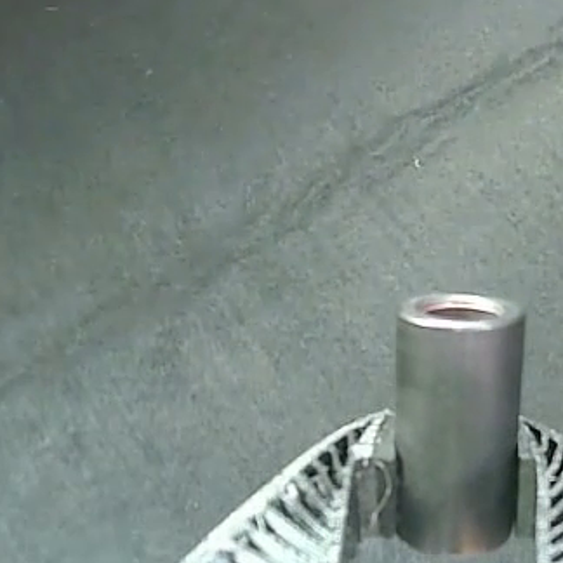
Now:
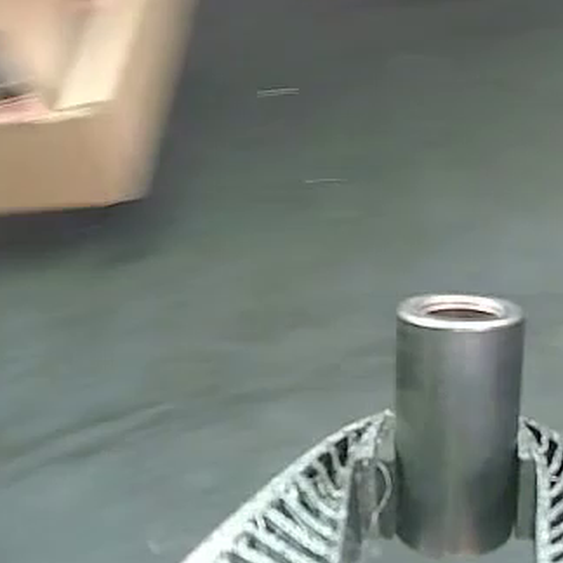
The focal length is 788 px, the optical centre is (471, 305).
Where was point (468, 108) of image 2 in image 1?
[138, 37]
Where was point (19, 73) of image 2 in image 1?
out of view
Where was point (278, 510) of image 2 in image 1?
on the gripper
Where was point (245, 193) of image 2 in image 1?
out of view
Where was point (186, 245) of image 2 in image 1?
out of view
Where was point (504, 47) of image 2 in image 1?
out of view
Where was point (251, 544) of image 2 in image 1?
on the gripper
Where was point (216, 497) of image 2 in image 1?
out of view
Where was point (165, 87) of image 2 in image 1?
out of view
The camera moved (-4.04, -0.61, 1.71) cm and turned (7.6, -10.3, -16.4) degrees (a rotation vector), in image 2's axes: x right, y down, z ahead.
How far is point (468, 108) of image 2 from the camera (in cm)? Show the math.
In image 1: (138, 37)
Lens distortion: small
Without the rotation = (138, 37) rotated by (-7.6, 10.3, 16.4) degrees = (368, 102)
Disparity in x = 368 − 468 = -100 px
Pixels from centre = 368 − 471 = -103 px
Depth = (focal length × move right − pixels from centre × move ahead) ÷ disparity = (788 × (-4.04) − (-103) × 1.71) ÷ (-100) = (-3183.52 − (-176.13)) ÷ (-100) = -3007.39 ÷ (-100) = 30.1 cm
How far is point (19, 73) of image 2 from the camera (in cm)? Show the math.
In image 1: out of view, so can't triangulate
Estimated depth ≈ 31.5 cm
